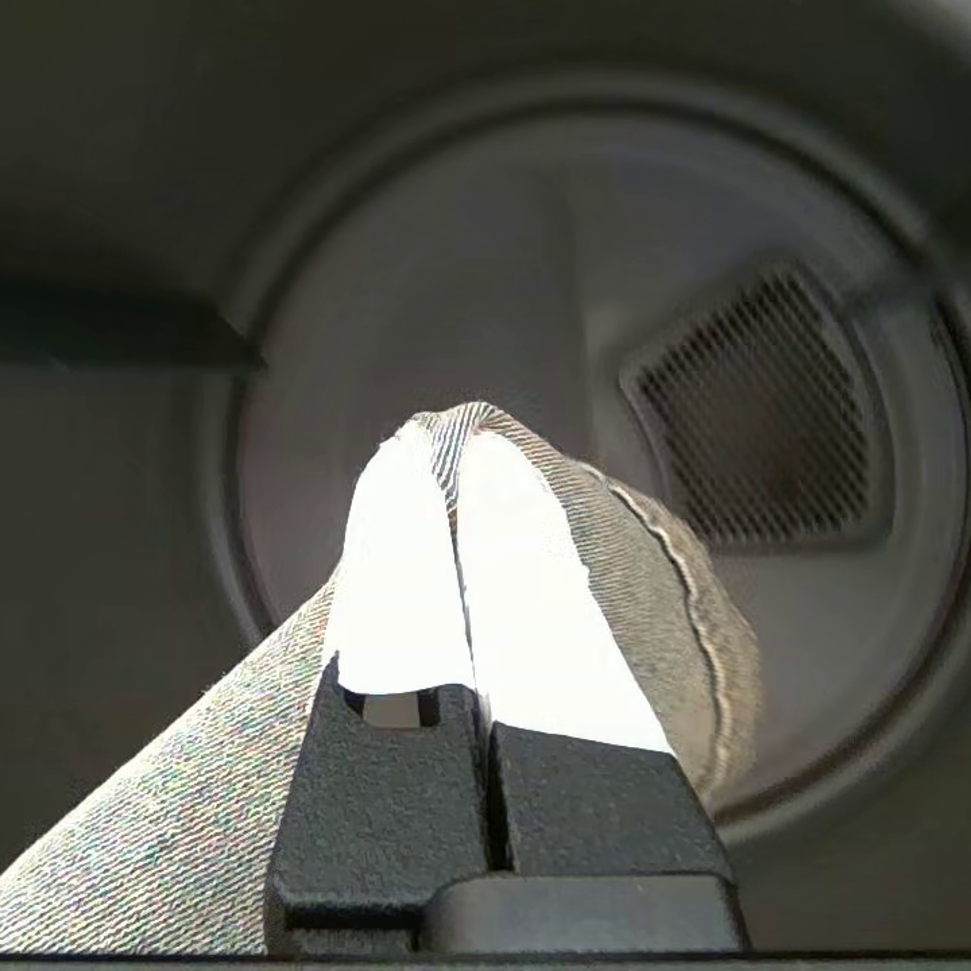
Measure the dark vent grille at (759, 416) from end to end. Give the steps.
Actual span ≈ 19.9 cm
Edges: (713, 305), (811, 541)
Span in pixels = √((811 − 713)² + (541 − 305)²) = 256 px
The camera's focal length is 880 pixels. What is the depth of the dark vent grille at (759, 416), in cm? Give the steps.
Distance = focal length × actual span ÷ span in pixels = 880 × 19.9 ÷ 256 = 68.4 cm
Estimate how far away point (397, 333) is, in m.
0.780
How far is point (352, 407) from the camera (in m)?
0.813
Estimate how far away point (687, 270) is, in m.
0.684
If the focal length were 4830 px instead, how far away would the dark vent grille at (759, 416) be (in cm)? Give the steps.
Distance = focal length × actual span ÷ span in pixels = 4830 × 19.9 ÷ 256 = 375.5 cm
